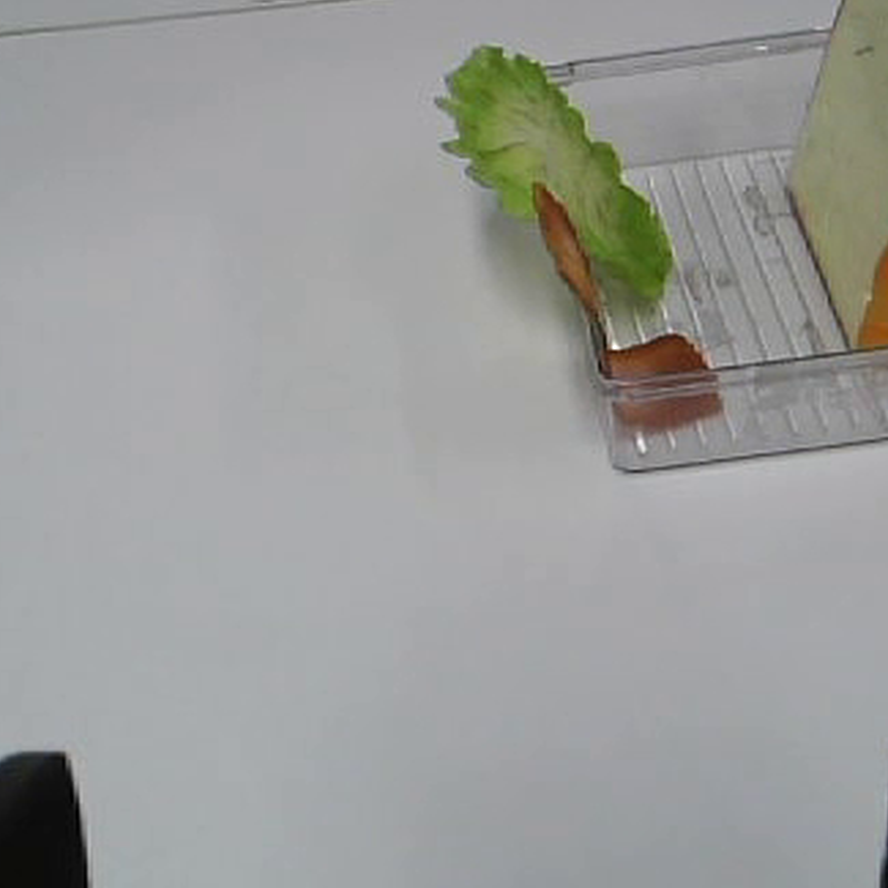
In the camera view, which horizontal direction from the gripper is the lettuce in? right
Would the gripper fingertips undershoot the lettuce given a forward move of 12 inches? Yes
